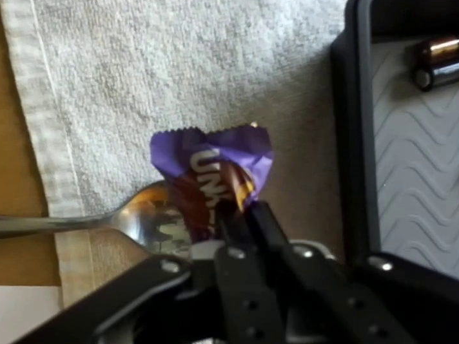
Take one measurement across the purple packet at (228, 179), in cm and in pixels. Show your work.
Actual span ≈ 3.6 cm
Opposite edges: (169, 188), (268, 174)
Span in pixels = sqrt((268 - 169)^2 + (188 - 174)^2) = 100 px
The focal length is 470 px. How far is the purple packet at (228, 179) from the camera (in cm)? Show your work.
Depth = focal length * actual span / span in pixels = 470 * 3.6 / 100 = 16.9 cm
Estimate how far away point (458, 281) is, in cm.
11.4
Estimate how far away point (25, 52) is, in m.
0.216
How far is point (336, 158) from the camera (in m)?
0.230
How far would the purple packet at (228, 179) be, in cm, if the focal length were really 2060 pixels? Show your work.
Depth = focal length * actual span / span in pixels = 2060 * 3.6 / 100 = 74.2 cm
